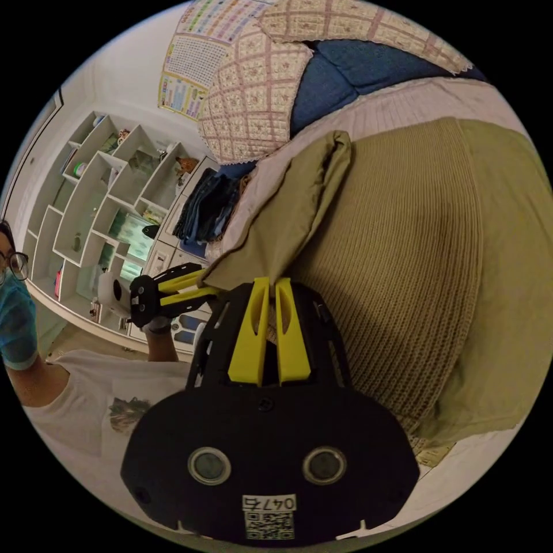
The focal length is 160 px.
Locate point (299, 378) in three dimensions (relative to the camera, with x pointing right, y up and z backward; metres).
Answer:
(0.009, -0.040, -0.059)

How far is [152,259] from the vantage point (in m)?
1.313

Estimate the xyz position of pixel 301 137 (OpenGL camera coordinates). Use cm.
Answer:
(10.1, 60.0, -52.4)

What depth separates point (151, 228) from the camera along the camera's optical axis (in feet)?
4.406

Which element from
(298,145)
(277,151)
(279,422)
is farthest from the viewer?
(277,151)

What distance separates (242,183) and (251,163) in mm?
162

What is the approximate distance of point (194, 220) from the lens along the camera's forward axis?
2.588 feet

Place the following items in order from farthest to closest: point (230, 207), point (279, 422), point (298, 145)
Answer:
point (230, 207) > point (298, 145) > point (279, 422)

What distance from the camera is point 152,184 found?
4.129ft

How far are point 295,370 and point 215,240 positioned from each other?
99.2cm

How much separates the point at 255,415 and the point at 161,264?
178.2 centimetres

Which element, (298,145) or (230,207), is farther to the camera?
(230,207)

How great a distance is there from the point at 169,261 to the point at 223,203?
3.269 ft

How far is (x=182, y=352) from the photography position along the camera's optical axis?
1.617 metres

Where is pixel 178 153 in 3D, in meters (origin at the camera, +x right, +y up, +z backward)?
(-1.171, 1.491, -1.342)

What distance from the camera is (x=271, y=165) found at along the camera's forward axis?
2.159ft

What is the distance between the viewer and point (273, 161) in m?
0.667

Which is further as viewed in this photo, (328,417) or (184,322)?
(184,322)

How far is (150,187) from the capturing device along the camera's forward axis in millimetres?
1257

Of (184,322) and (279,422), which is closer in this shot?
(279,422)

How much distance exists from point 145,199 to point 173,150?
2.010 feet

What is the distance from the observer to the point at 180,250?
1478 mm

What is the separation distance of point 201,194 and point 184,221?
0.173 m
